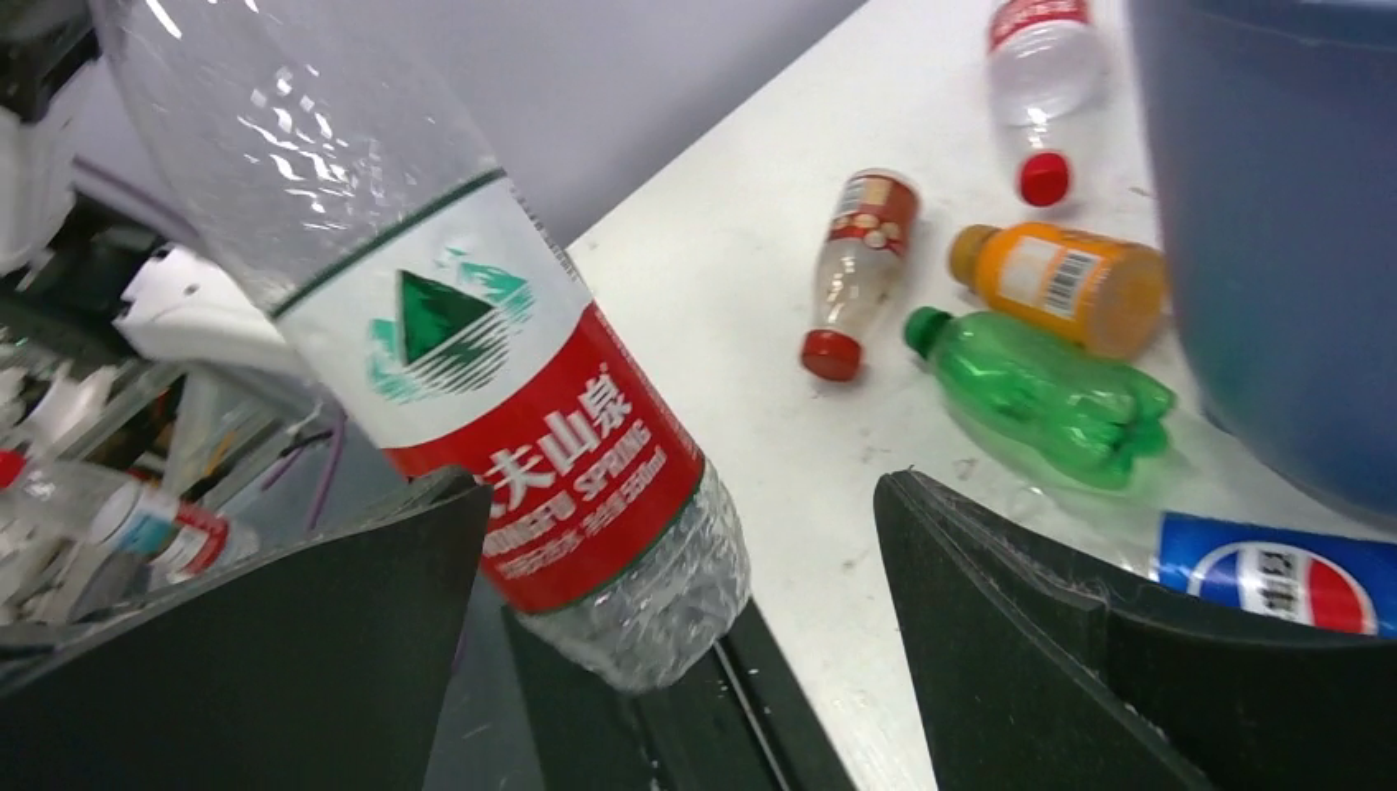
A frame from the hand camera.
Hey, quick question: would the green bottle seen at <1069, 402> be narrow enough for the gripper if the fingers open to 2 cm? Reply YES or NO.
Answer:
NO.
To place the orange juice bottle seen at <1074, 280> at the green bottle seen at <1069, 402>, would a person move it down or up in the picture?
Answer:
Down.
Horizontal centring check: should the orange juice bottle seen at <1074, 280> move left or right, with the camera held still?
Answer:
Left.
